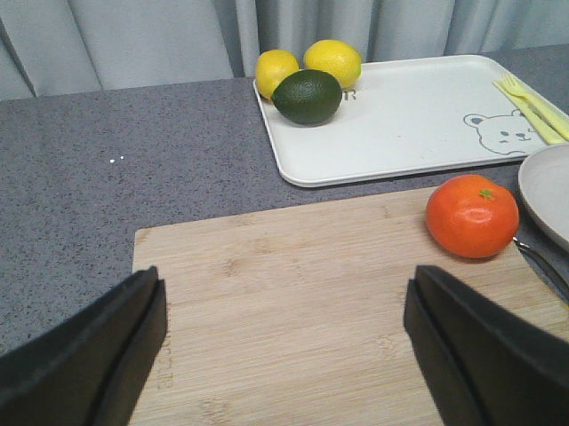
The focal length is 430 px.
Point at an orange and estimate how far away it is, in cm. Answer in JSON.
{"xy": [472, 216], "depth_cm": 34.9}
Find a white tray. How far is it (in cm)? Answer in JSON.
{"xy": [410, 124], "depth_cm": 55.3}
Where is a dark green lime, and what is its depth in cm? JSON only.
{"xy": [307, 97], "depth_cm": 51.2}
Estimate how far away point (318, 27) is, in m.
0.683
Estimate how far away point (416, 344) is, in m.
0.113
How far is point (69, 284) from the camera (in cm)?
36.8
